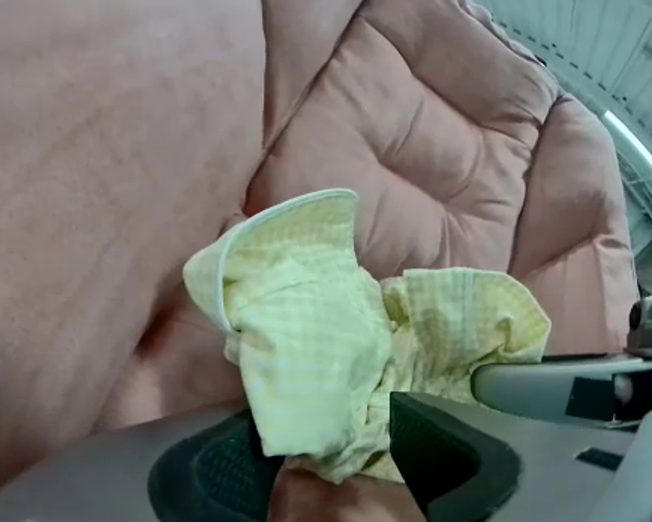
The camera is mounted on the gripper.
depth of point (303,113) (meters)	0.209
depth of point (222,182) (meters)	0.140
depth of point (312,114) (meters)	0.210
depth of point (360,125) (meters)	0.225
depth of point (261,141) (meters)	0.187
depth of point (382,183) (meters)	0.245
